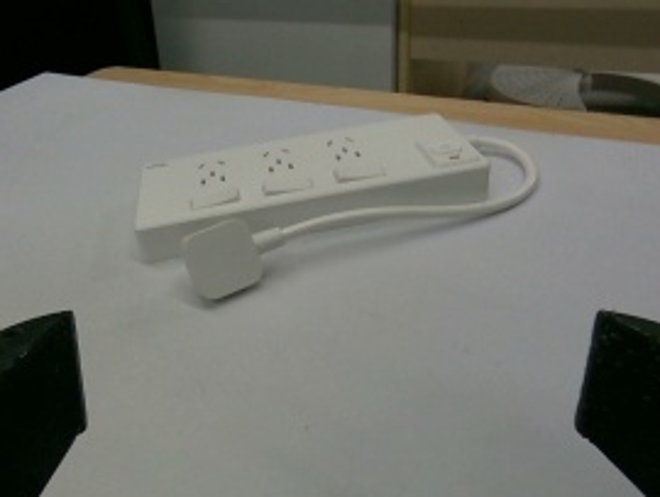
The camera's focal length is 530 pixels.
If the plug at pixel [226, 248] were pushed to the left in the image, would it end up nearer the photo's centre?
no

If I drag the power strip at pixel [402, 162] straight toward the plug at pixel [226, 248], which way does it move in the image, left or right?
left

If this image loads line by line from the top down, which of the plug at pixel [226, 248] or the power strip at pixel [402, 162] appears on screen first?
the power strip

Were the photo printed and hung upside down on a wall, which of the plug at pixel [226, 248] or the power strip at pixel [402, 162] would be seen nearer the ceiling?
the plug

